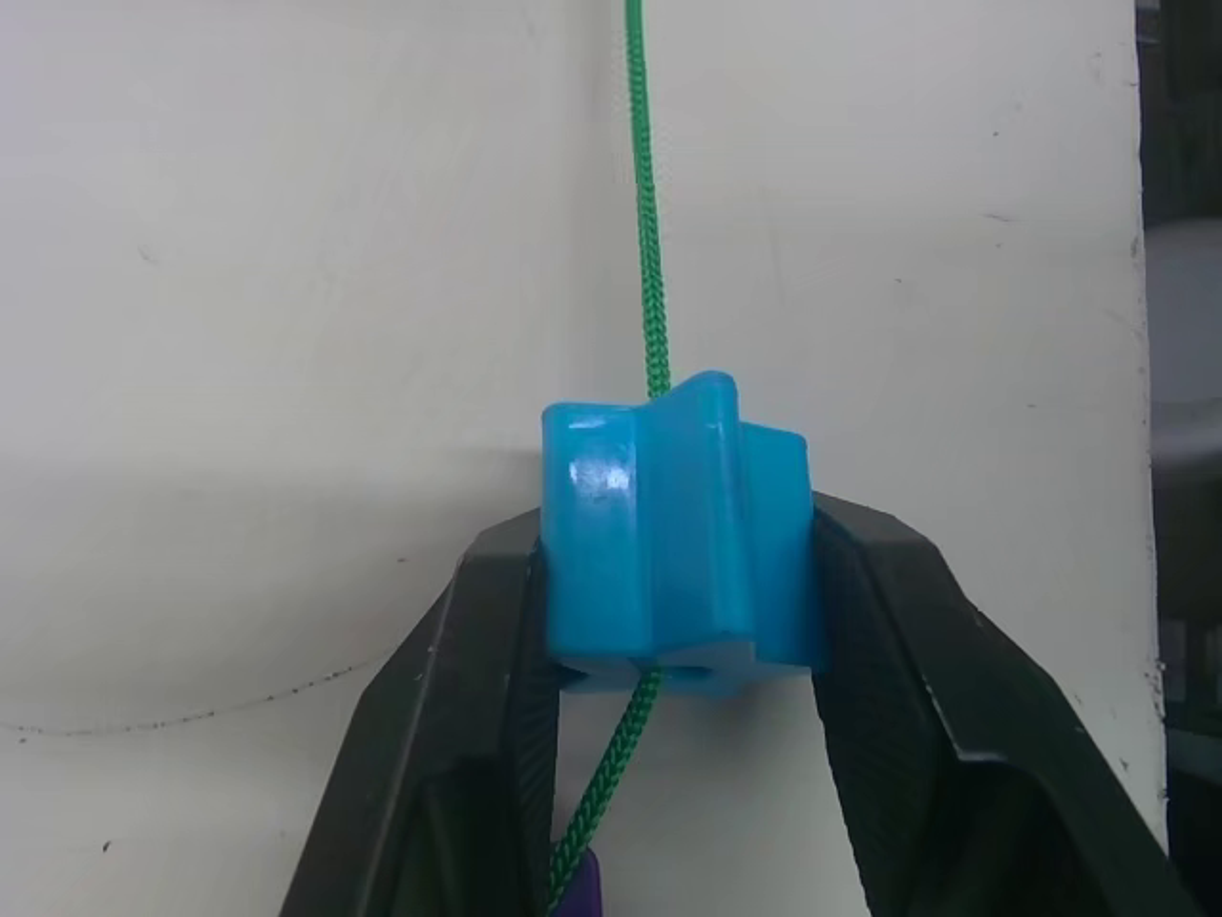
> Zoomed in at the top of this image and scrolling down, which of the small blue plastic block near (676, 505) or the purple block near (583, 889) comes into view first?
the small blue plastic block
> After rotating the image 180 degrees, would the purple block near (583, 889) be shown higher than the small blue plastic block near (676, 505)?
yes
